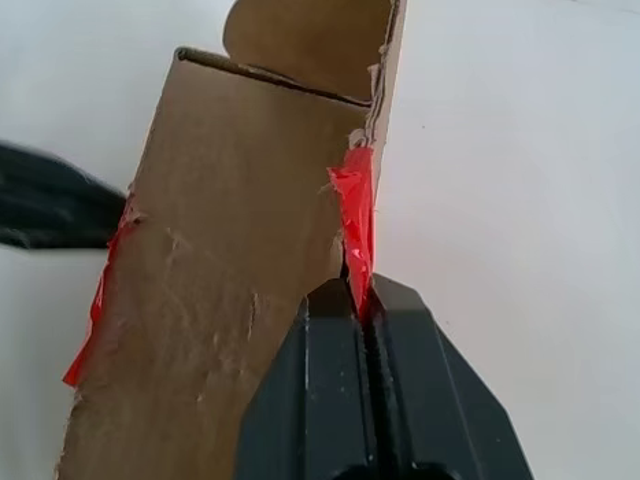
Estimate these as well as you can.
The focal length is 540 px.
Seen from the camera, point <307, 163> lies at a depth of 13.7 cm.
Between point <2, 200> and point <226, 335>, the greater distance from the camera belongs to point <2, 200>.
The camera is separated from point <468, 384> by 6.6 cm.
